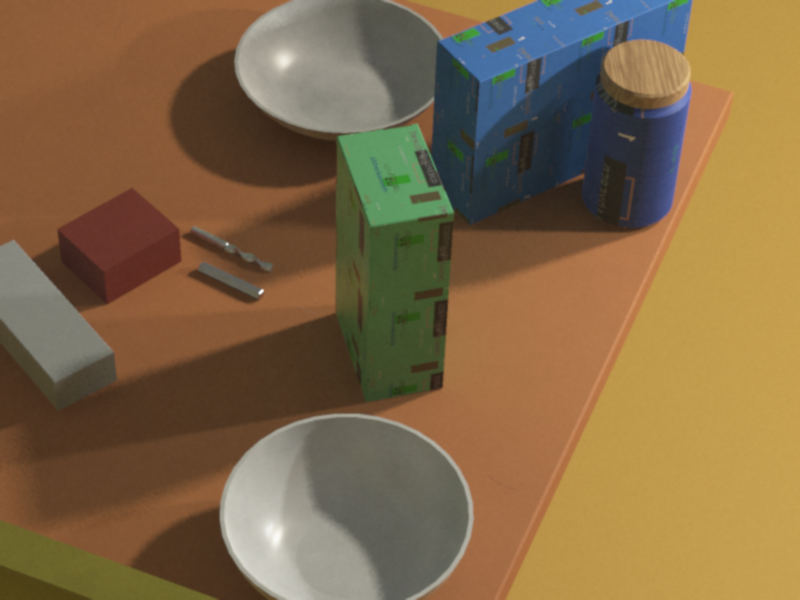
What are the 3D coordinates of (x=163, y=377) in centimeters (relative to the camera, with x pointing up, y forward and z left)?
(-5.8, 156.3, 17.7)

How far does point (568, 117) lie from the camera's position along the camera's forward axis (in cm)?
166.7

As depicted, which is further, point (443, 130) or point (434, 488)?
point (443, 130)

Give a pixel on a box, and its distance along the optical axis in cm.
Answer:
(392, 261), 144.9 cm

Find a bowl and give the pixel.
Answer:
(346, 511)

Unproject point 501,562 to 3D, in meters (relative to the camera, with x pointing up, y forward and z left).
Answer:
(-0.183, 1.454, -0.071)

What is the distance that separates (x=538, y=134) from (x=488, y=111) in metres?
0.07

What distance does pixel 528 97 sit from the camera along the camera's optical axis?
162.0 cm

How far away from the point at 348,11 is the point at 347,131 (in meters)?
0.17

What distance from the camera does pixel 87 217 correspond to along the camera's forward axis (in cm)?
162.7

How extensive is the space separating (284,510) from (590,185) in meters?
0.39

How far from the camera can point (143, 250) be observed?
5.267 feet

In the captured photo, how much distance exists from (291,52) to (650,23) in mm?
330

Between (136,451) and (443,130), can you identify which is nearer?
(136,451)

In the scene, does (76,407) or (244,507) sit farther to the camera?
(76,407)

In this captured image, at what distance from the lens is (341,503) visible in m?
1.48

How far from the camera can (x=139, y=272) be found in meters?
1.62

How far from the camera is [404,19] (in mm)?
1804

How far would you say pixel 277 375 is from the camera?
156.8 cm
